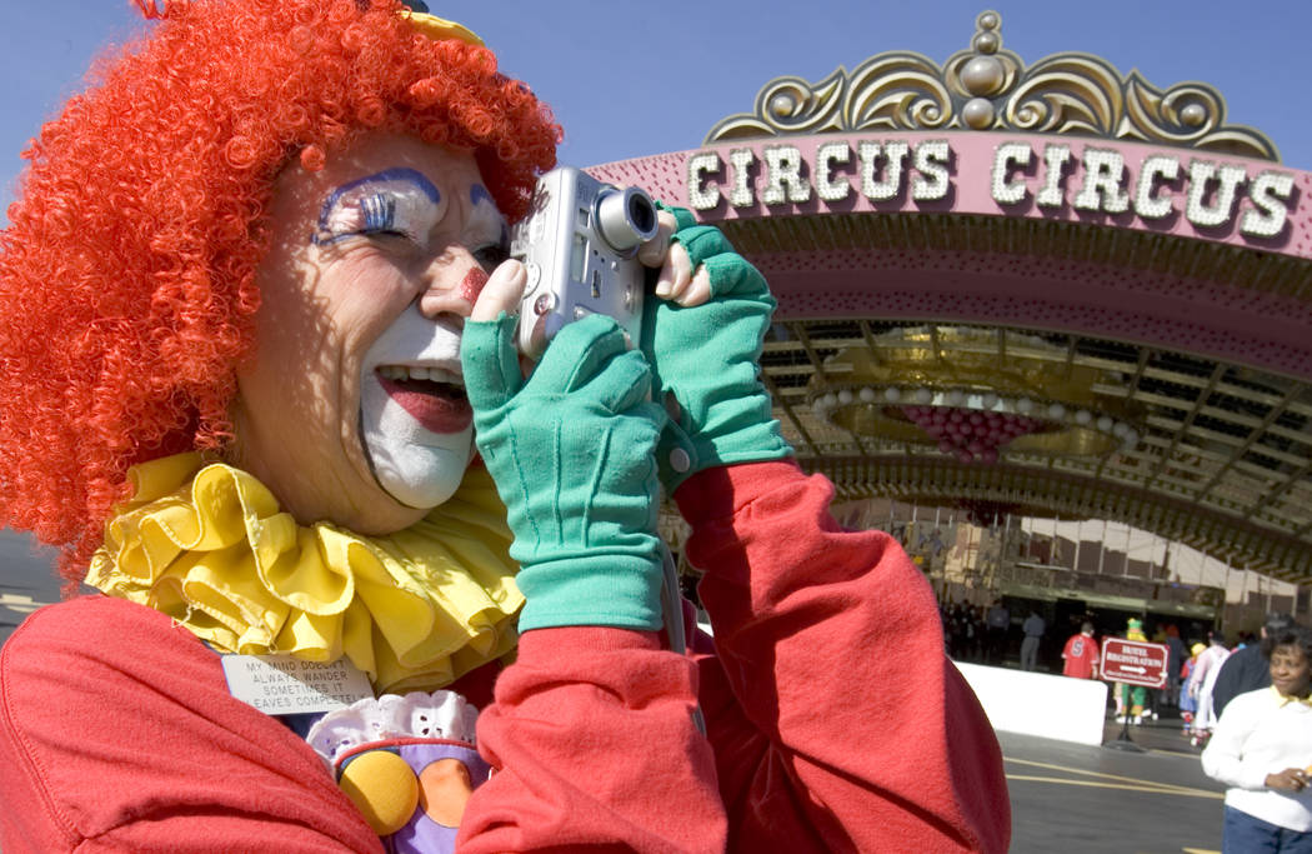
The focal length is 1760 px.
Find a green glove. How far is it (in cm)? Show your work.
Location: (574, 470)
Opposite edges: (514, 318), (610, 623)
Span in pixels = √((610 − 514)² + (623 − 318)²) = 320 px
Actual span ≈ 15.4 cm
Distance = focal length × actual span / span in pixels = 1760 × 15.4 / 320 = 84.7 cm
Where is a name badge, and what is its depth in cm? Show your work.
Location: (294, 683)
Opposite edges: (224, 674), (372, 690)
Span in pixels = √((372 − 224)² + (690 − 674)²) = 149 px
Actual span ≈ 8.0 cm
Distance = focal length × actual span / span in pixels = 1760 × 8.0 / 149 = 94.5 cm
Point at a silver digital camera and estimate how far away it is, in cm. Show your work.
Location: (581, 255)
Opposite edges: (540, 356), (602, 183)
Span in pixels = √((602 − 540)² + (356 − 183)²) = 184 px
Actual span ≈ 9.9 cm
Distance = focal length × actual span / span in pixels = 1760 × 9.9 / 184 = 94.7 cm
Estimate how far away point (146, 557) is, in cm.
94.9
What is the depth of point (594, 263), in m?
0.932
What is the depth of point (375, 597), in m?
0.971
